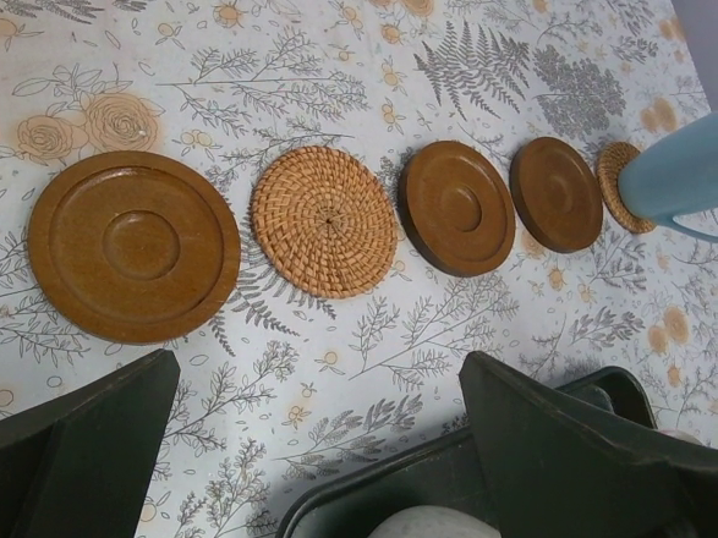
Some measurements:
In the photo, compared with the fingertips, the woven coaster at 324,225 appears higher.
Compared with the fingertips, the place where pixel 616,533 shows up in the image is lower.
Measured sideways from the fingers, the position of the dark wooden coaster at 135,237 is 10.3 cm to the left.
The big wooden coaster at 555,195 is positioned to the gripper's right.
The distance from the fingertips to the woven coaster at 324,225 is 18.1 cm.
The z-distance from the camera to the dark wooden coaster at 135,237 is 26.1 cm.
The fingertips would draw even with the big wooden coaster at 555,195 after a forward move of 26.5 cm.
